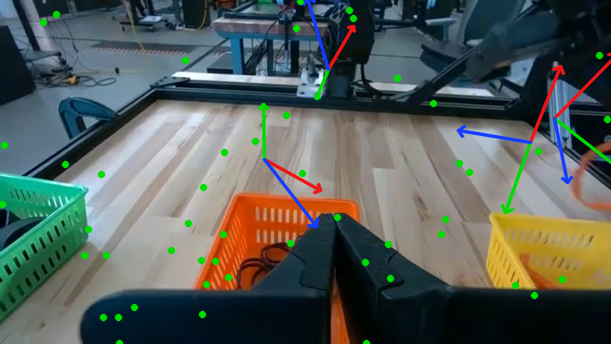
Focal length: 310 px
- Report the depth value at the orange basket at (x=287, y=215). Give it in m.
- approx. 0.288 metres
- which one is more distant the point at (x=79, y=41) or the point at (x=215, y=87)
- the point at (x=79, y=41)
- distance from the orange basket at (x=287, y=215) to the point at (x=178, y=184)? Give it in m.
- approx. 0.177 metres
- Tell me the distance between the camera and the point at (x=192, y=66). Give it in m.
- approx. 3.571 metres
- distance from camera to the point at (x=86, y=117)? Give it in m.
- approx. 0.511 metres
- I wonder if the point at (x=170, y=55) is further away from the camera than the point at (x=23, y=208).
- yes
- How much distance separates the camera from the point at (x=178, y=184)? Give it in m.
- approx. 0.387 metres
